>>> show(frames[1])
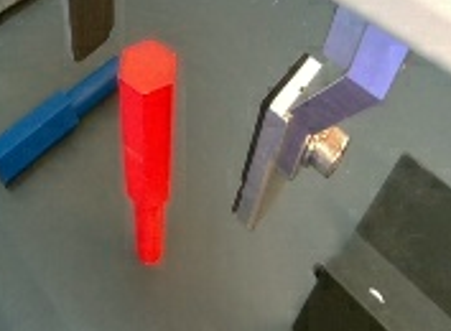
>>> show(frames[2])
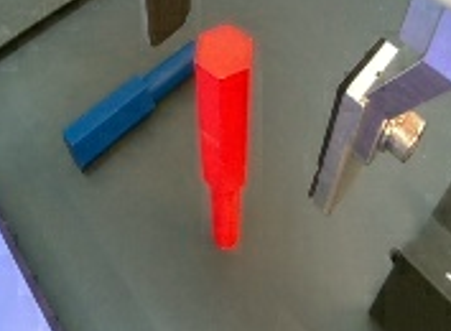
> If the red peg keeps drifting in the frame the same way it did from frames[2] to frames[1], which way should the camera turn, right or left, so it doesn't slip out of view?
left
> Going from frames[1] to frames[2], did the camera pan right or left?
left
